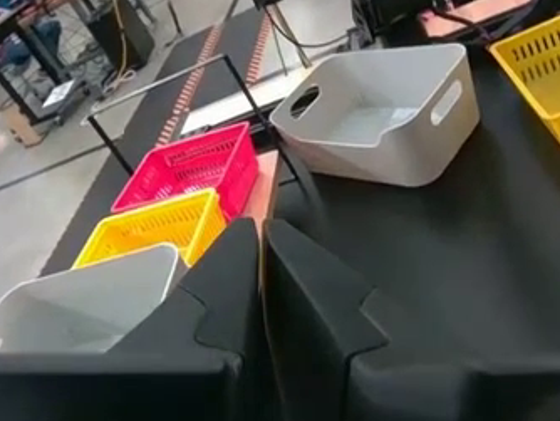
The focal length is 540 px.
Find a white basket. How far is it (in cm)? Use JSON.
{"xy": [378, 84], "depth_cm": 66.9}
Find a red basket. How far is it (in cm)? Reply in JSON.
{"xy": [207, 163], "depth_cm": 65.0}
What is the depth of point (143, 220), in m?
0.565
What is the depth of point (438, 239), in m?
0.474
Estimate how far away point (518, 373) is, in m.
0.035
